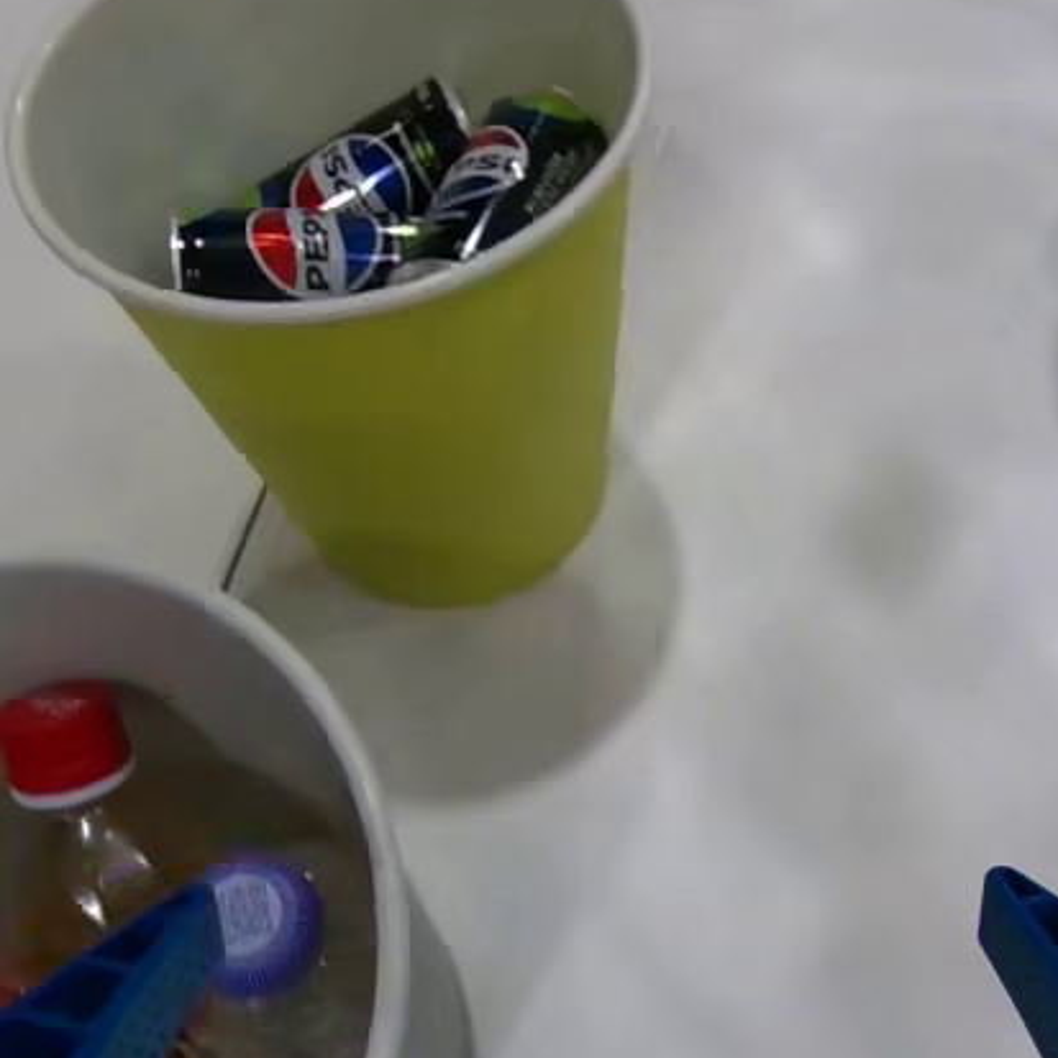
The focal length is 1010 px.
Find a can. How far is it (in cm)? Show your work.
Pixel: (267, 249)
Endpoints: (172, 253), (411, 253)
Apparent span = 411 − 172 = 239 px
Actual span ≈ 8.4 cm
Distance from the camera = focal length × actual span ÷ apparent span = 1010 × 8.4 ÷ 239 = 35.5 cm
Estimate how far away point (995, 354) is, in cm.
54.3
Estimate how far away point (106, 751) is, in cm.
28.1
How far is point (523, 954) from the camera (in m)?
0.418
